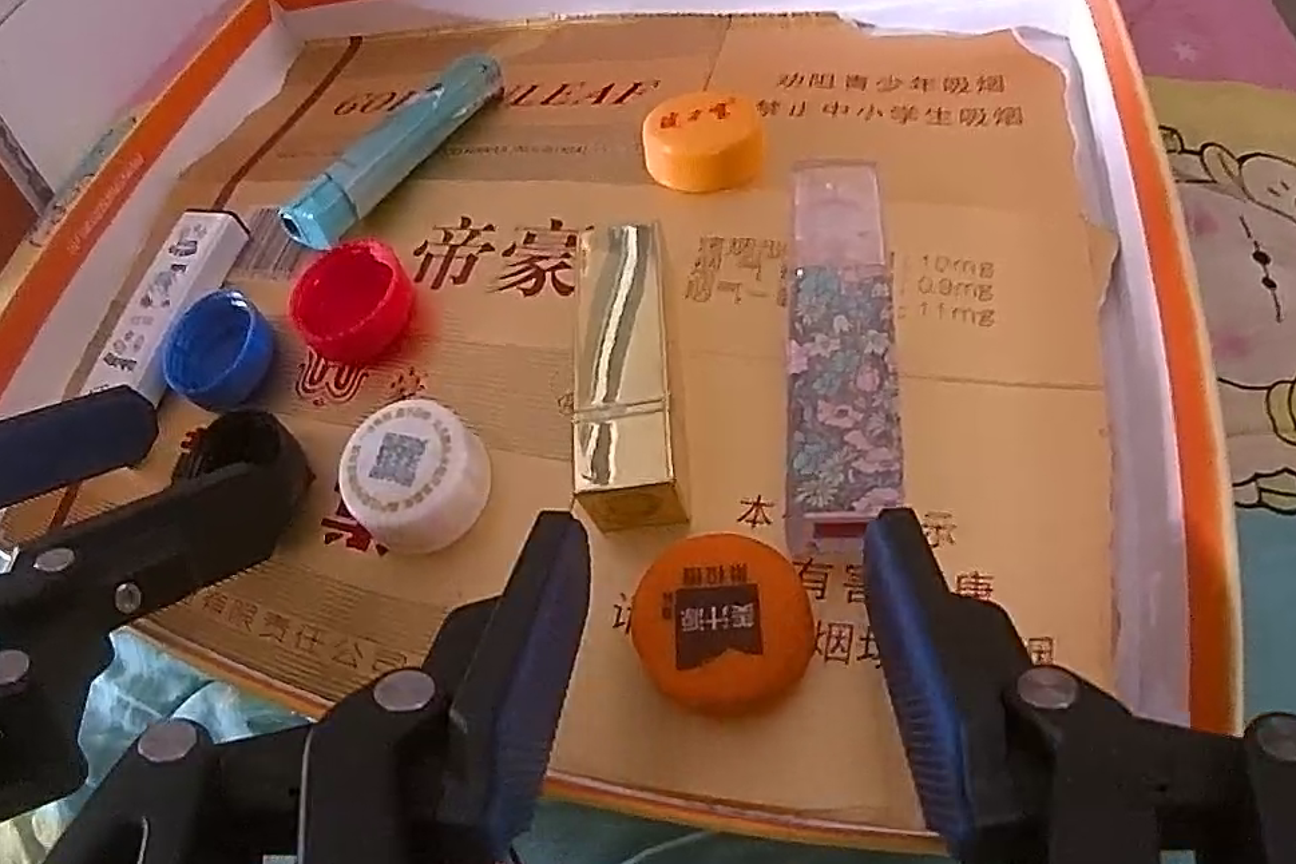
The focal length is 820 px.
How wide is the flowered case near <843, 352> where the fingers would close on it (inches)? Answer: 0.8 in
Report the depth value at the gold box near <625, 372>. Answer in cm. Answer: 14.7 cm
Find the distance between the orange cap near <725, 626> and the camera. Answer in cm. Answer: 12.2 cm
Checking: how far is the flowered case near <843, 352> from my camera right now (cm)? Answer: 14.2 cm
